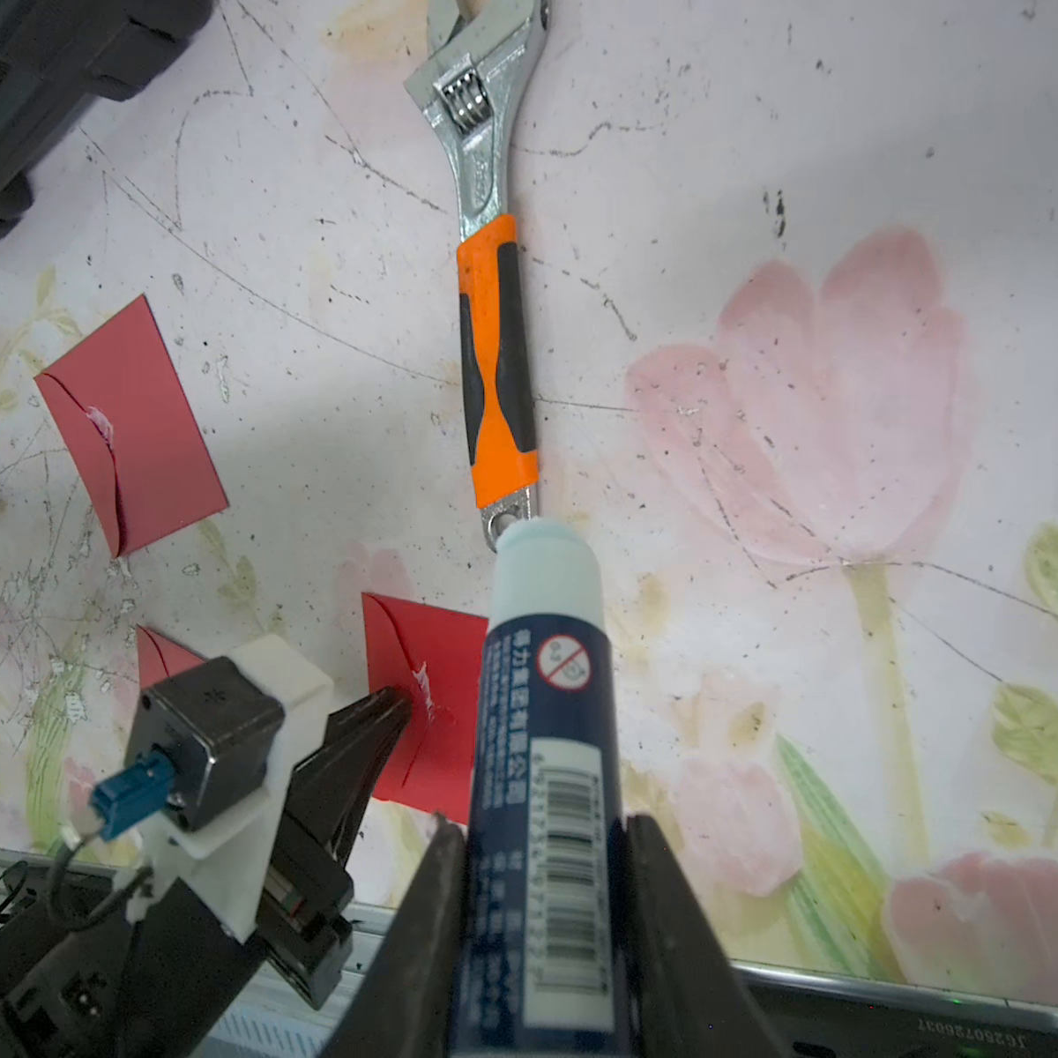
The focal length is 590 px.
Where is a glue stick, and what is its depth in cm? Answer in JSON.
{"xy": [540, 972], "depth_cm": 6.7}
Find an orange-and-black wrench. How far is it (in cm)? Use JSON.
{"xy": [470, 78], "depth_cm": 20.5}
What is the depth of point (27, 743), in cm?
46.6
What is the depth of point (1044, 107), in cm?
15.9
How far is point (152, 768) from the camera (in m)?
0.16
